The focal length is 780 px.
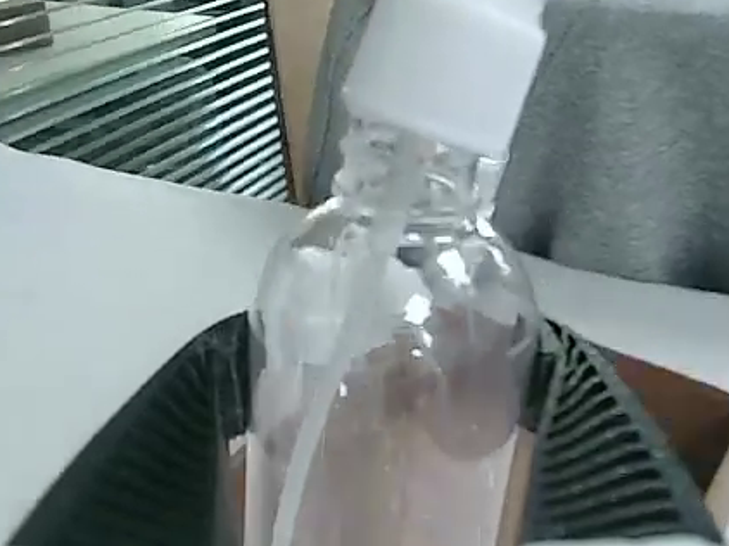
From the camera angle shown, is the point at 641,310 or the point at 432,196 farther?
the point at 641,310

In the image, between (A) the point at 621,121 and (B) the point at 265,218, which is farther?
(B) the point at 265,218

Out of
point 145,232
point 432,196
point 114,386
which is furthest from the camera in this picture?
point 145,232

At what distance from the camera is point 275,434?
119 mm

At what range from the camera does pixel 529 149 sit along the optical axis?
478 mm

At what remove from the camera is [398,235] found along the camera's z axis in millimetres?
107

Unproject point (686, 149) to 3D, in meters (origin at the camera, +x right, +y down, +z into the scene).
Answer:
(0.180, -0.069, 0.423)

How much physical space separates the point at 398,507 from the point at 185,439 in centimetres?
4.3

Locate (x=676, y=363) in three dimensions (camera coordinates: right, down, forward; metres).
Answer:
(0.168, 0.049, 0.416)

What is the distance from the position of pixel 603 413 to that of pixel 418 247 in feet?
0.11

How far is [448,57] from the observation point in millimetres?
96

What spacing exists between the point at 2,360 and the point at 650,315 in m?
0.37

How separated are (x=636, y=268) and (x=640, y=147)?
84 millimetres

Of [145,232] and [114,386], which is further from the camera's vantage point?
[145,232]

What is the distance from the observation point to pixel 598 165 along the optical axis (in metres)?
0.45

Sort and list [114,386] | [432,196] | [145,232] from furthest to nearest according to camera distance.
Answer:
[145,232] → [114,386] → [432,196]

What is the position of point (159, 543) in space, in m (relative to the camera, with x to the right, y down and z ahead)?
(-0.021, 0.027, 0.083)

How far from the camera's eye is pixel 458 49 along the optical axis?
0.315 feet

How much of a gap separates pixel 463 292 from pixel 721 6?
0.35 metres

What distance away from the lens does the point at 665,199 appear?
1.464 ft

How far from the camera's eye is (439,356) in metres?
0.11

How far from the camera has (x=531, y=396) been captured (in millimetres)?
122

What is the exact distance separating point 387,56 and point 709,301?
41.8 cm
